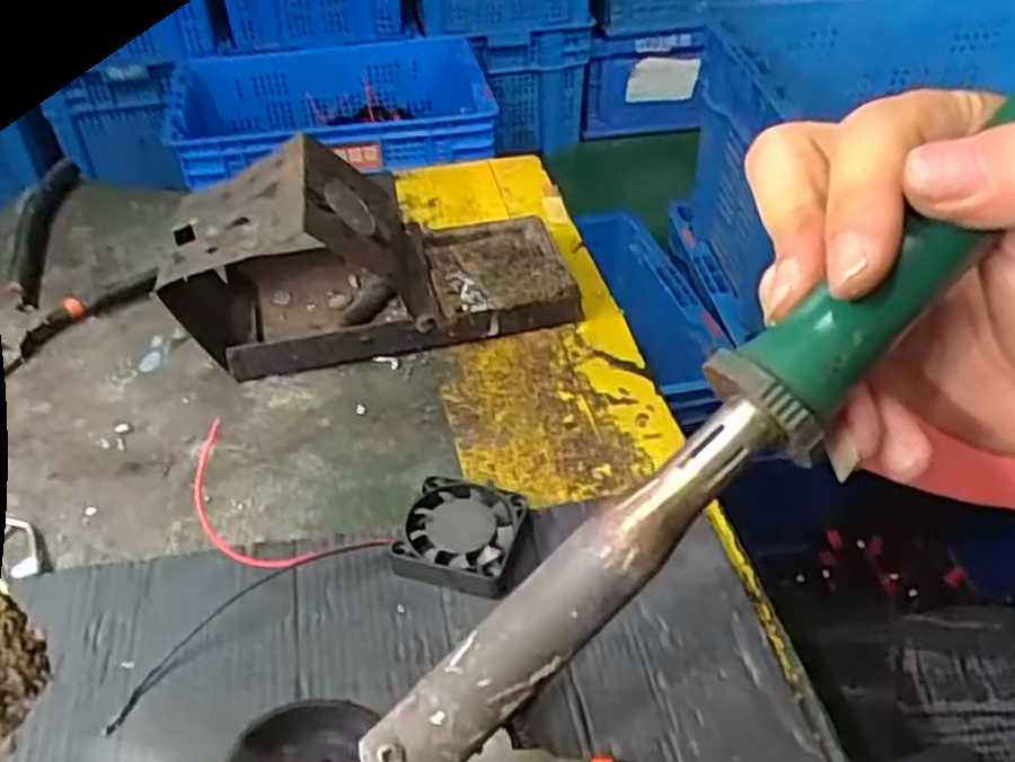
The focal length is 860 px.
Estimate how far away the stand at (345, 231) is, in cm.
38.6
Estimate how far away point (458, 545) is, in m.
0.30
